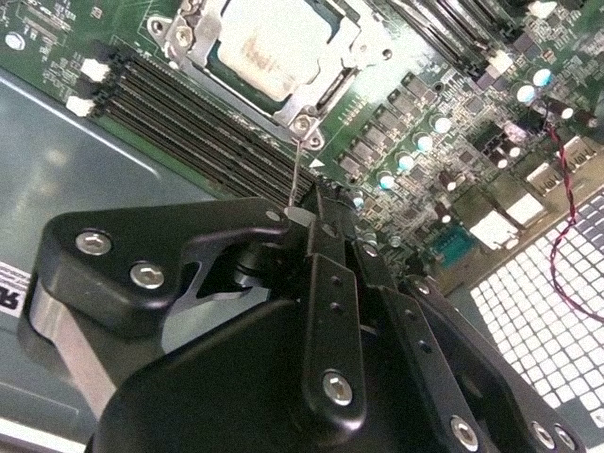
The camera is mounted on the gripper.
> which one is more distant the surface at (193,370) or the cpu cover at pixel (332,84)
The cpu cover at pixel (332,84), I'd say.
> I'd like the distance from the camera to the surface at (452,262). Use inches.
About 9.2 inches from the camera.
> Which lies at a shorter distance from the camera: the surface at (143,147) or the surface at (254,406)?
The surface at (254,406) is the nearer one.
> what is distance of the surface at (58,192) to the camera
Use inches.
Estimated at 8.4 inches.
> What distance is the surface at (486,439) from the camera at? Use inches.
Around 2.6 inches.
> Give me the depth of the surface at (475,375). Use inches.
Roughly 3.7 inches from the viewpoint.
